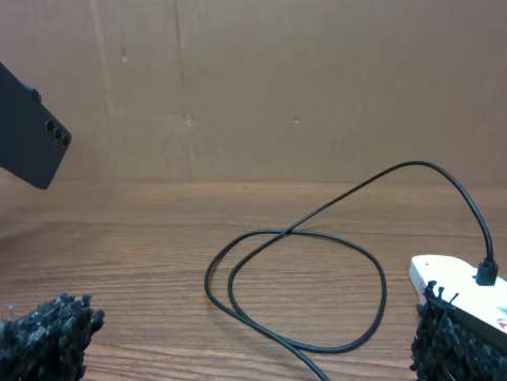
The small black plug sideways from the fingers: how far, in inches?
7.6 inches right or so.
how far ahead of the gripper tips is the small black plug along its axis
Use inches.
Close to 6.3 inches.
